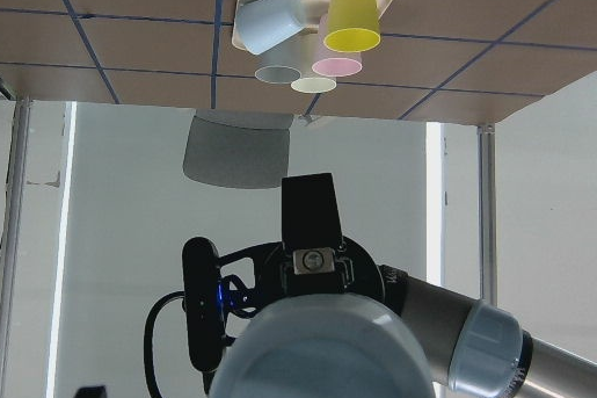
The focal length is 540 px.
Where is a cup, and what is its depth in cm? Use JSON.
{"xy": [266, 21], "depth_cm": 78.4}
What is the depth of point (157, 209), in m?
2.438
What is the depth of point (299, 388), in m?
0.145
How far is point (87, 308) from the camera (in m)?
2.386
